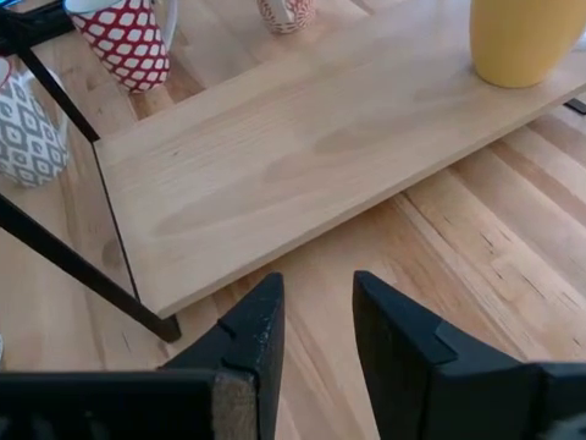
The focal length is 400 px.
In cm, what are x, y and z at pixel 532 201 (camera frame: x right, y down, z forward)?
(18.8, -1.5, 31.5)

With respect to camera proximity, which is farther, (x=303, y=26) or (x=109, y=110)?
(x=303, y=26)

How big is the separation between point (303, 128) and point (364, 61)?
10.1cm

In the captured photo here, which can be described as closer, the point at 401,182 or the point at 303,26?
the point at 401,182

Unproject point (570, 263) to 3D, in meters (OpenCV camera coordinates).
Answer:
(0.195, 0.030, 0.282)

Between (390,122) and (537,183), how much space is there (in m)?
0.129

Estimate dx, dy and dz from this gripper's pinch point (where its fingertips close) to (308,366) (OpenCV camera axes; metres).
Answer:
(0.003, 0.080, 0.158)

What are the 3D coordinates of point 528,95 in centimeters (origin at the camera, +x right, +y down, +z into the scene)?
(18.4, -9.7, 31.5)

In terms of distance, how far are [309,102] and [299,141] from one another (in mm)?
48

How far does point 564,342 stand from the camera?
254 mm

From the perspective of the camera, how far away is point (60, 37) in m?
0.581

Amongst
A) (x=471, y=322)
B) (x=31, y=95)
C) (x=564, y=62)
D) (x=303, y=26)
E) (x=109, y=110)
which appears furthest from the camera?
(x=303, y=26)

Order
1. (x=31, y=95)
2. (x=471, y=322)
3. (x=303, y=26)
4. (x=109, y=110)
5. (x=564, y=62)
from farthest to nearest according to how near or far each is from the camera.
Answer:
(x=303, y=26) > (x=109, y=110) > (x=31, y=95) > (x=564, y=62) > (x=471, y=322)

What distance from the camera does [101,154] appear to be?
1.155ft

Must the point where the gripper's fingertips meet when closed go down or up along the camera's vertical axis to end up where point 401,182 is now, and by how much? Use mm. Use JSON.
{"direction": "up", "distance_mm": 45}

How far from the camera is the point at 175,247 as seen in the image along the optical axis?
28.2 cm

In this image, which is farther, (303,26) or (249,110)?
(303,26)

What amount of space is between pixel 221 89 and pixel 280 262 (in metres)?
0.181

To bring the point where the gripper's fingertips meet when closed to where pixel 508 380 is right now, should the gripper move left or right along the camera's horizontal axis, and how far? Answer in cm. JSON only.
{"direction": "right", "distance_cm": 1.7}

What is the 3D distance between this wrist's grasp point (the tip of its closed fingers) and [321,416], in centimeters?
17.5

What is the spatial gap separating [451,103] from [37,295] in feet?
1.244

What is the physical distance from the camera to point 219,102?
0.370m

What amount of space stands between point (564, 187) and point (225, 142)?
0.904 ft

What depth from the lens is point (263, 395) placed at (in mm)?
62

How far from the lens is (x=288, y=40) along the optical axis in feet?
1.601

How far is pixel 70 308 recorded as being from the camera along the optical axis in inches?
12.46

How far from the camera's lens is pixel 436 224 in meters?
0.315
